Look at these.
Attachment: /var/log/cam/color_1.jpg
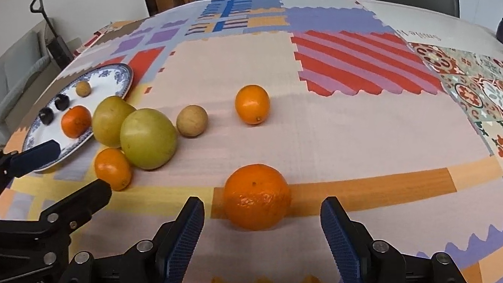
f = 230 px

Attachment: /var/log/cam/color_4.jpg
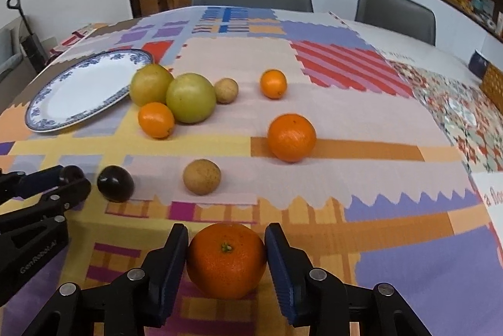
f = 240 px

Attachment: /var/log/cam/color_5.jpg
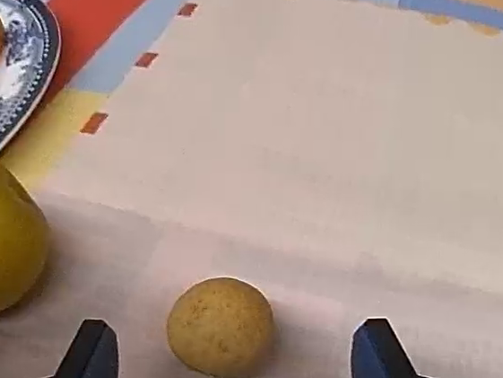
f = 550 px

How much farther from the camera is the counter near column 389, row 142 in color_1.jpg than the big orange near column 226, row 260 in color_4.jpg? 7.8 centimetres
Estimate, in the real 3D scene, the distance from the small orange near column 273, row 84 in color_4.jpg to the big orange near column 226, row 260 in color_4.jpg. about 19.7 centimetres
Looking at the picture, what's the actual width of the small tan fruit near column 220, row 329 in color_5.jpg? about 2.9 centimetres
